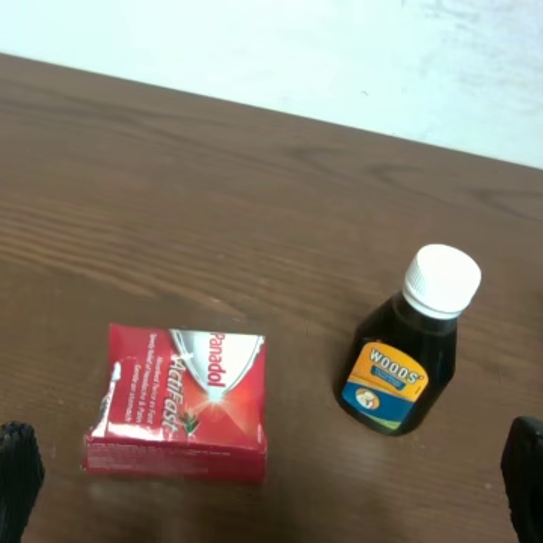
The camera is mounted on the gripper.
Operator: Is the small dark brown bottle at pixel (395, 377) offset to the left relative to the end effector?
a. Yes b. No
Robot: b. No
Operator: Going by the photo, to move the white cap at pixel (442, 279) to where the red box at pixel (181, 412) is, would you go right or left?
a. left b. right
Robot: a. left
Operator: To reach the small dark brown bottle at pixel (395, 377) in this image, which way should the white cap at pixel (442, 279) go vertically?
a. up b. down
Robot: b. down
Operator: With respect to the picture, does the white cap at pixel (442, 279) head down or up to reach the red box at pixel (181, 412)?
a. down b. up
Robot: a. down
